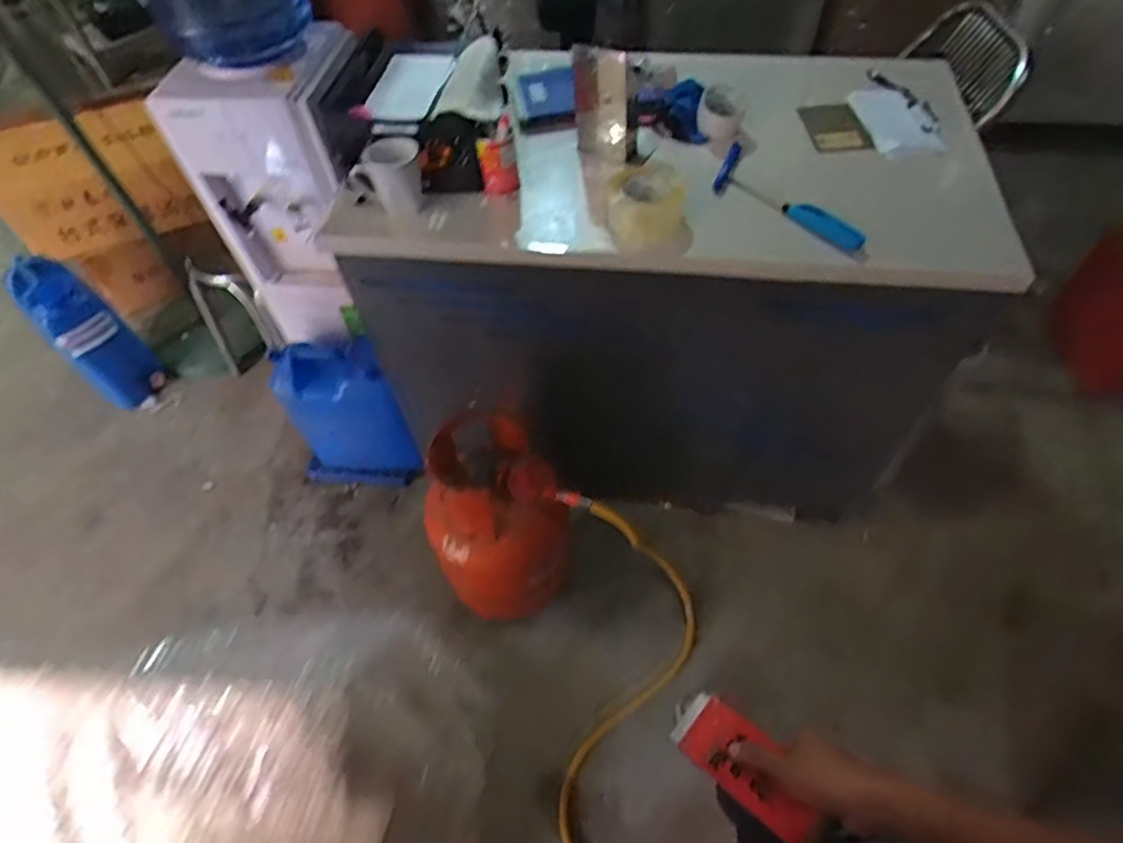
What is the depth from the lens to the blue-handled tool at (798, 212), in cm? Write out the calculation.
Edges: (719, 168), (864, 235)
Real size parallel to the image plane ≈ 25.1 cm
Apparent size = sqrt((864 - 719)^2 + (235 - 168)^2) = 160 px
Focal length ≈ 620 px
Depth = focal length * real size / apparent size = 620 * 25.1 / 160 = 97.3 cm
